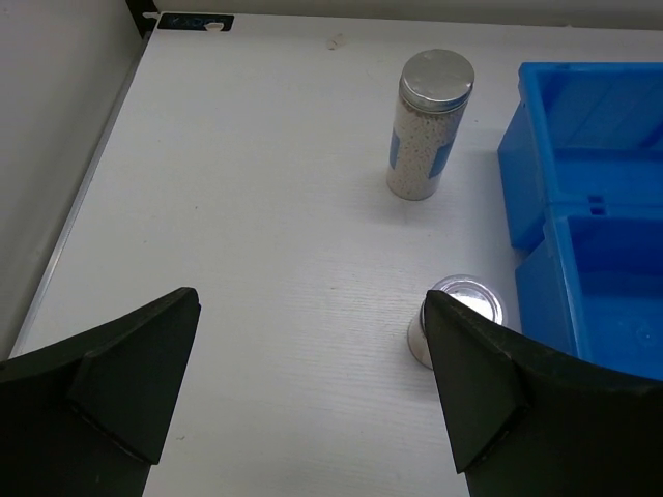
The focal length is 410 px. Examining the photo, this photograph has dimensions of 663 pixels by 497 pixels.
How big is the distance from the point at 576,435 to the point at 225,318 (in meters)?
0.375

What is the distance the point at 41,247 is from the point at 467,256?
486mm

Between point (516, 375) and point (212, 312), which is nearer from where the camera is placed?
point (516, 375)

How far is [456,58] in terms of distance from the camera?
0.332 meters

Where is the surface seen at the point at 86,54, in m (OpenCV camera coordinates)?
(-0.305, -0.255, 0.517)

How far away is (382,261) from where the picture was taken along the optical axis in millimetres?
421

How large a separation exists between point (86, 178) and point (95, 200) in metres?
0.059

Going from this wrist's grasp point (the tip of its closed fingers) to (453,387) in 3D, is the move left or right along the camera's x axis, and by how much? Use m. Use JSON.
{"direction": "right", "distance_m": 0.042}

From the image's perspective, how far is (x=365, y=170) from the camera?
0.468 meters

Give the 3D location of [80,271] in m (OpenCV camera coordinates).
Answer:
(-0.264, 0.021, 0.437)

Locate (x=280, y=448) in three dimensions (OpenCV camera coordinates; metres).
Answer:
(-0.038, 0.173, 0.356)

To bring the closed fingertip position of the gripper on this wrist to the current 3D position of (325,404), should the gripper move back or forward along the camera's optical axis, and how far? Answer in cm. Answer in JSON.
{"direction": "forward", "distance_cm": 21.9}

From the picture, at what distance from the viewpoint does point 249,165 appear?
1.571ft

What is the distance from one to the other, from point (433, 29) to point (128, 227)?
472 millimetres

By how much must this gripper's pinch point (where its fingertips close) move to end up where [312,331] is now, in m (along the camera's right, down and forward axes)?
(-0.006, 0.061, 0.247)

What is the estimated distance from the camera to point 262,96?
520mm

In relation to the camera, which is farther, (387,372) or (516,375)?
(387,372)

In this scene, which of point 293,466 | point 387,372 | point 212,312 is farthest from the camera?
point 212,312

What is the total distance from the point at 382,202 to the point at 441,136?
0.368ft

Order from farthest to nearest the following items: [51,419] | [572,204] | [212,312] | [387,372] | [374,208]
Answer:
[374,208] → [212,312] → [387,372] → [572,204] → [51,419]

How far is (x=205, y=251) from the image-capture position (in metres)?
0.438

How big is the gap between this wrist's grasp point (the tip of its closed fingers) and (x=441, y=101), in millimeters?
238

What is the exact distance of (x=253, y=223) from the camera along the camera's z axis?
447mm

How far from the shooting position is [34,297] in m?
0.444

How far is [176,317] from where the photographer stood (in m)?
0.130
